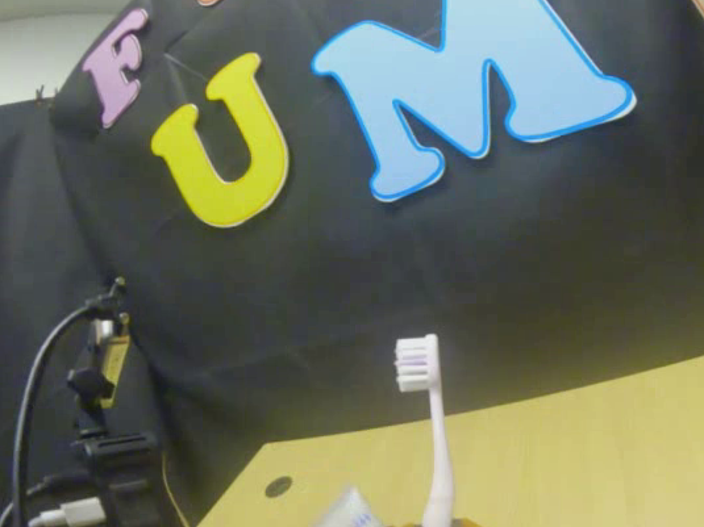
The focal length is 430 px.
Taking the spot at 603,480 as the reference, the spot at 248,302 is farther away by 0.446 m.
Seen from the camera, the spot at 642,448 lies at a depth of 0.309 m.
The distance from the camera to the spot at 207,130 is 0.710 m.
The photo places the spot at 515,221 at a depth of 0.491 m.
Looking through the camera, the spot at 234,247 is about 0.734 m away.
